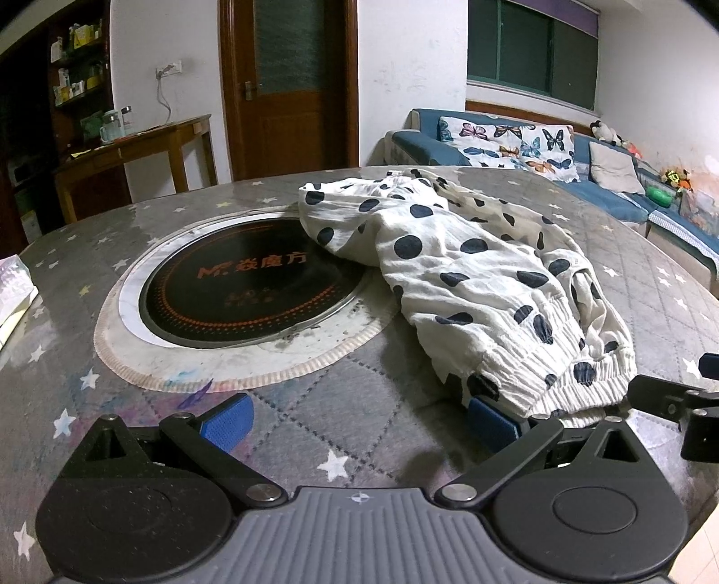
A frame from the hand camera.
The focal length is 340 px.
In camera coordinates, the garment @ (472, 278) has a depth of 21.7 cm.
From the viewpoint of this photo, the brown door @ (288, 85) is 190.0 cm away.
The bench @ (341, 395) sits 19.4 cm from the camera.
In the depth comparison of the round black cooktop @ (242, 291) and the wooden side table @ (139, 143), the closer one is the round black cooktop.
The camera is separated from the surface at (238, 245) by 35.7 cm.
